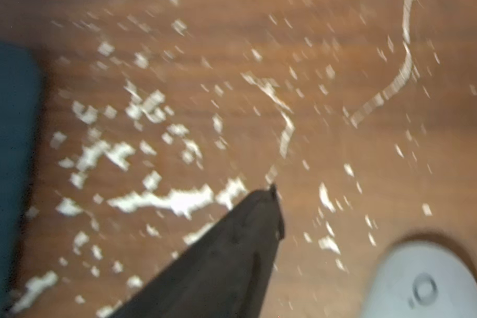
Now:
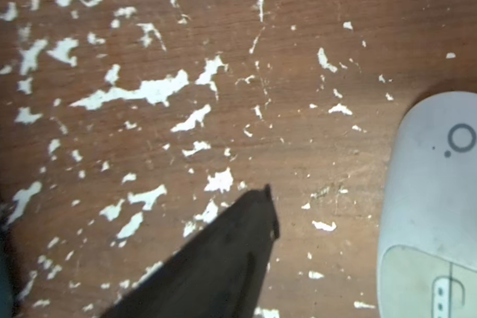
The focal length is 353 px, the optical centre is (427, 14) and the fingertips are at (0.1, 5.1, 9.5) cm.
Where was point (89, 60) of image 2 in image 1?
[137, 166]
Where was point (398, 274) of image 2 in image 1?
out of view
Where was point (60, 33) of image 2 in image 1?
[121, 138]
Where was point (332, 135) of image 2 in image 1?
[318, 269]
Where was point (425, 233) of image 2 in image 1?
out of view
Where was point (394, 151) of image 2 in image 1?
[368, 294]
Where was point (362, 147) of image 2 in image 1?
[342, 285]
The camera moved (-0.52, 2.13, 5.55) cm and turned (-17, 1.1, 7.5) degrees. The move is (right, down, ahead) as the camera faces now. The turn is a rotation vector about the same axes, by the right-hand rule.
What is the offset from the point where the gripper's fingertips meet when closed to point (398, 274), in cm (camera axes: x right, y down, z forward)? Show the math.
In image 1: out of view, so can't triangulate
Depth by eye ~ 12.3 cm
Right of the camera ~ -1.0 cm
Down from the camera ~ 8.5 cm
From the fingertips = (right, down, depth) - fingertips = (-1.0, 8.5, 12.3) - (0.1, 5.1, 9.5) = (-1.1, 3.4, 2.8) cm
If I closed now, would that point be between the fingertips? no
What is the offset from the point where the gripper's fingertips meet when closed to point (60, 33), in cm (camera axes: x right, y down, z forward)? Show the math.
In image 1: (121, 138)
Lens distortion: small
Without the rotation = (121, 138) rotated by (17, -1.1, -7.5) degrees = (143, 66)
Parallax in x = 143 - 60 = 83 px
Pixels from centre = 143 - 427 = -284 px
Depth = (focal length * move right - pixels from centre * move ahead) / parallax = (353 * (-0.52) - (-284) * 5.55) / 83 = (-183.56 - (-1576.2)) / 83 = 1392.64 / 83 = 16.8 cm
Right of the camera = (x - centre x) * depth / focal length = (60 - 427) * 16.8 / 353 = -17.5 cm
Down from the camera = (y - centre y) * depth / focal length = (33 - 14) * 16.8 / 353 = 0.9 cm
From the fingertips = (right, down, depth) - fingertips = (-17.5, 0.9, 16.8) - (0.1, 5.1, 9.5) = (-17.6, -4.2, 7.3) cm
If I closed now, would that point be between the fingertips? no
